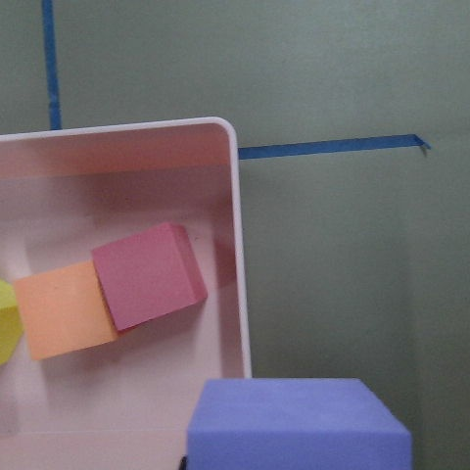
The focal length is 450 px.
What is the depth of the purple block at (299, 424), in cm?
12.7
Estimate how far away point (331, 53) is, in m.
0.382
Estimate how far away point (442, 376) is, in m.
0.369
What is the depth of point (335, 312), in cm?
37.6
